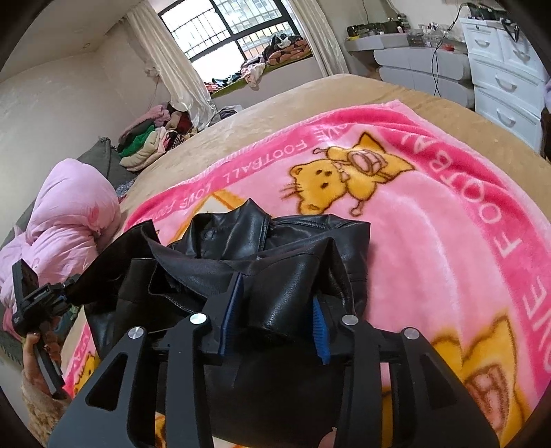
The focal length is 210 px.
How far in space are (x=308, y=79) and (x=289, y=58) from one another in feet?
1.18

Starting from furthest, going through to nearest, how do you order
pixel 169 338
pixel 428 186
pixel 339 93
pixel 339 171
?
pixel 339 93 → pixel 339 171 → pixel 428 186 → pixel 169 338

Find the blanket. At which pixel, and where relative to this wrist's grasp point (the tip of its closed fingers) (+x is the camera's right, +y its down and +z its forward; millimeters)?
[447,241], offset (184, -21, 38)

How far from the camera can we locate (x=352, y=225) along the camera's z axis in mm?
214

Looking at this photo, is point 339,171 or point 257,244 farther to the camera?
point 339,171

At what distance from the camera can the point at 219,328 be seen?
0.235 feet

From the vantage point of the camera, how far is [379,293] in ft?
0.59

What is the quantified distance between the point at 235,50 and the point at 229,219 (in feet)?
10.71

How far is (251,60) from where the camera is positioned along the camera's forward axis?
211.2cm

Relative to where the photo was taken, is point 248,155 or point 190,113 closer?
point 248,155

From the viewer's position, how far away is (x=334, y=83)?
37.06 inches

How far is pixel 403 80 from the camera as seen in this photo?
3.790ft

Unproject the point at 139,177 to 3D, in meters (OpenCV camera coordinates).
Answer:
(-1.160, -0.421, 1.527)

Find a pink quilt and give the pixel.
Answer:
(69, 214)

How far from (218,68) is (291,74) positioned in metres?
1.18

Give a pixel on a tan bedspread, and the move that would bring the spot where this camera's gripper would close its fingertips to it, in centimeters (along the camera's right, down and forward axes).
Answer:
(310, 100), offset (16.4, -61.0, 70.0)

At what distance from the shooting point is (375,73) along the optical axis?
1786 mm

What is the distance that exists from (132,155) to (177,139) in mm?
487

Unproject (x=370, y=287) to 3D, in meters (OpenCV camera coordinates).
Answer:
(0.097, 0.061, 0.190)

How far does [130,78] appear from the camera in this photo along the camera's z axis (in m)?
1.81
